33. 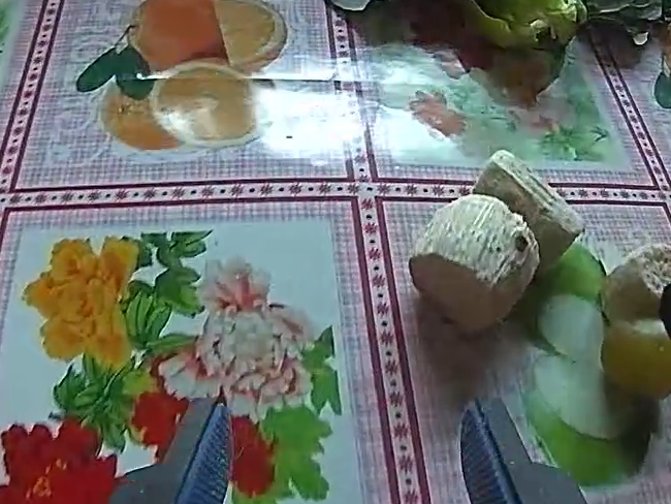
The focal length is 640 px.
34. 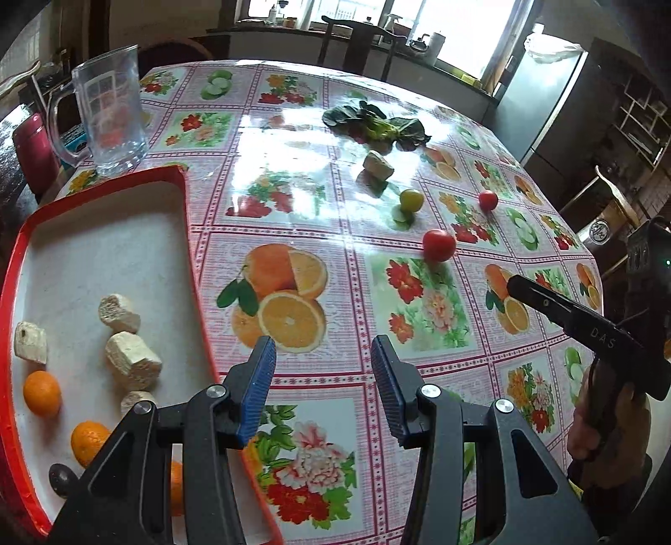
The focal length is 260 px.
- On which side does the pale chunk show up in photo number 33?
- Right.
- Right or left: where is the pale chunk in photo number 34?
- Left.
